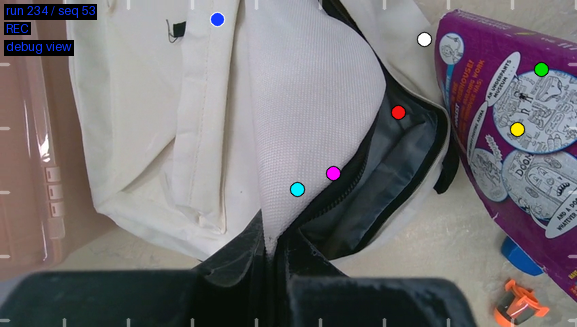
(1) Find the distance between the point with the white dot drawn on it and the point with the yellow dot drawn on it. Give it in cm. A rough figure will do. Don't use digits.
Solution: twelve centimetres
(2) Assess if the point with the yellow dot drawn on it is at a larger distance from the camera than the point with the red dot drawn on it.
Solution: no
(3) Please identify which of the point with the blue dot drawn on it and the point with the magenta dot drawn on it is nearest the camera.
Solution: the point with the magenta dot drawn on it
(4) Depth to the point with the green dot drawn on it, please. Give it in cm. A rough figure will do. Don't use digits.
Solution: seventeen centimetres
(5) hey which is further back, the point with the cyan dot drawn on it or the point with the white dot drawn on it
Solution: the point with the white dot drawn on it
